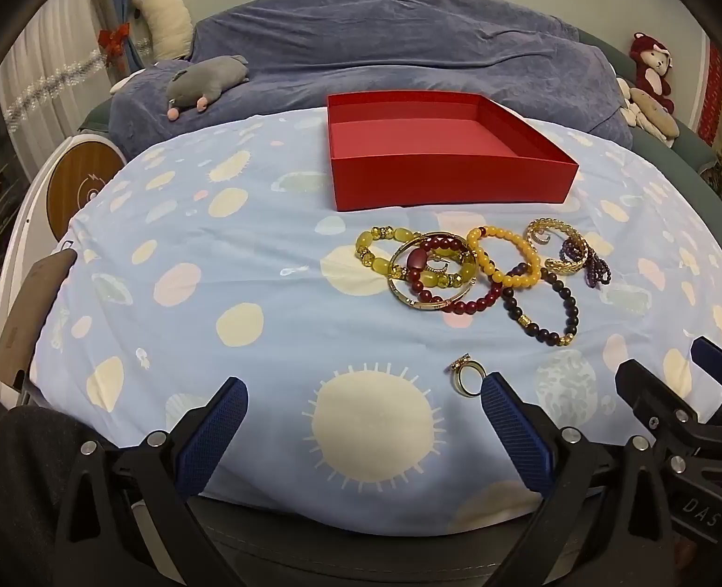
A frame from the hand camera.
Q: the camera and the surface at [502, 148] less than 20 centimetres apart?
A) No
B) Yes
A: A
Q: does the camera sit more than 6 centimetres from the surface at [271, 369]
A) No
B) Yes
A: B
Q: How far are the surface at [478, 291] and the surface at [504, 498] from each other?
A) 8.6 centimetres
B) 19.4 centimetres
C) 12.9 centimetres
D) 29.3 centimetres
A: C
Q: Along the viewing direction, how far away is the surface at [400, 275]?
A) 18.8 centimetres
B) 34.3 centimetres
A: A
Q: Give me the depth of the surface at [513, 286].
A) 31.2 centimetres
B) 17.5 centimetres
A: B
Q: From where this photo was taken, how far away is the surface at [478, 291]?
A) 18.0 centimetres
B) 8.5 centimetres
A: A
